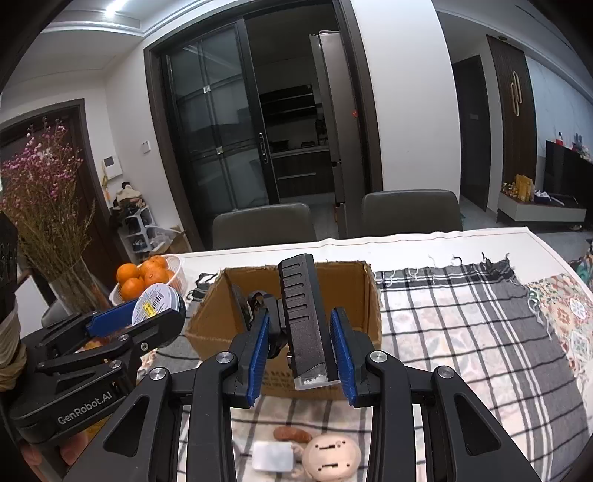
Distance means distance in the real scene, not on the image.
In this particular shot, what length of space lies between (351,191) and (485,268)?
132.1 cm

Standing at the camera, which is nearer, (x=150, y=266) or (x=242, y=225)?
(x=150, y=266)

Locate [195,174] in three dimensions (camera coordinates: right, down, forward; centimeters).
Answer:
(-82.0, -63.8, 158.8)

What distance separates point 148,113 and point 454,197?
6.585ft

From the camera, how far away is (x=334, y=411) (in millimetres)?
269

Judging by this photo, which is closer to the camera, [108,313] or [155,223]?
[108,313]

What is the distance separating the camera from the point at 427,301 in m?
0.412

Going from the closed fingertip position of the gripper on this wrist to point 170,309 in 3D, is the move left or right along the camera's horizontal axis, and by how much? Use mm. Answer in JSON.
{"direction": "left", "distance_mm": 85}

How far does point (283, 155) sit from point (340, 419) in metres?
3.377

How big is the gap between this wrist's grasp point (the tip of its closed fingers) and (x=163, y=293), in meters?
0.101

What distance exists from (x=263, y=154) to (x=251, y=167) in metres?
0.142

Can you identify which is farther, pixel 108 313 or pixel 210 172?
pixel 210 172

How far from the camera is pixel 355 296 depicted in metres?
0.348

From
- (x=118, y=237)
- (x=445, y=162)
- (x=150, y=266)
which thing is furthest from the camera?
(x=118, y=237)

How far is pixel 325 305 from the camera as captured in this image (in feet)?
1.207

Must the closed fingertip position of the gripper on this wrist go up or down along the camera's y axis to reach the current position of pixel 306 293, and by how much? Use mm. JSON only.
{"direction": "up", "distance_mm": 18}

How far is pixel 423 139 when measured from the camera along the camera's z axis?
1.152m

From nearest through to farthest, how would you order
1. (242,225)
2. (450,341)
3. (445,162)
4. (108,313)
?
(108,313) < (450,341) < (242,225) < (445,162)

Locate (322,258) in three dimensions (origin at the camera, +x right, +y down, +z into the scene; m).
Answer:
(0.062, 0.008, 0.621)

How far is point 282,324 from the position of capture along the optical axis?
11.2cm

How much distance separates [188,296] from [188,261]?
0.218 metres

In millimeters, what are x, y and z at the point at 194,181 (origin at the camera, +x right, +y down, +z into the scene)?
(-839, -590, 1620)

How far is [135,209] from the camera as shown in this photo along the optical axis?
148.5cm

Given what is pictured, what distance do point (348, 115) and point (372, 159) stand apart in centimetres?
39.6

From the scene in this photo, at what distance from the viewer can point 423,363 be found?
29.9 centimetres

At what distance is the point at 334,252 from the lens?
0.641 m

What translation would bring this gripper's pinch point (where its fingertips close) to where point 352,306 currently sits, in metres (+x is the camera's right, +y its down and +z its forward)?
(0.085, 0.047, 0.232)
